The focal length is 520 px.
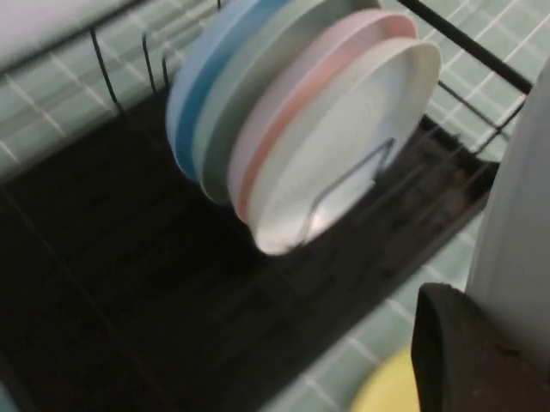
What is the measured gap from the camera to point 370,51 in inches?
11.96

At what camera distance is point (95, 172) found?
0.469 metres

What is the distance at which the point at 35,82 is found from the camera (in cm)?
52.0

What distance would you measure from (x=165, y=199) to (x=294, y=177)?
5.77 inches

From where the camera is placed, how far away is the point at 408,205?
0.469 meters

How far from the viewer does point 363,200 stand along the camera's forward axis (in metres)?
0.469

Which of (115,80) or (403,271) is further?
(115,80)

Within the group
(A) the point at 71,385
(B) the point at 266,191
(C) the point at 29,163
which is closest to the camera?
(B) the point at 266,191

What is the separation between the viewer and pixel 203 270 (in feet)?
1.418

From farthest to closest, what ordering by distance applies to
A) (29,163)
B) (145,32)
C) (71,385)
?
(145,32)
(29,163)
(71,385)

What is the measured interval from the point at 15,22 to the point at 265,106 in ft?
1.120

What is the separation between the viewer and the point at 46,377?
388 millimetres

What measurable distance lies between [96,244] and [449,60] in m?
0.395

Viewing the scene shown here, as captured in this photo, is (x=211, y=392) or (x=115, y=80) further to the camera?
(x=115, y=80)

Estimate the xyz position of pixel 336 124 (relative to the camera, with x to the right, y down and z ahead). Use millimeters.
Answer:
(47, -62, 362)

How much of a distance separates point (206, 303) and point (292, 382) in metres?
0.091

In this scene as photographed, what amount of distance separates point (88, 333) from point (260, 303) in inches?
5.32

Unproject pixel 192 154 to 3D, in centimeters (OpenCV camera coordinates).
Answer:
(-5.0, -3.8, 34.3)

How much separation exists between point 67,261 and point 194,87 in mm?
202

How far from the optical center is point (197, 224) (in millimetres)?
451

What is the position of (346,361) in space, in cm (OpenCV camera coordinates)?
(6.2, 11.8, 41.5)

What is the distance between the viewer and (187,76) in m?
0.317
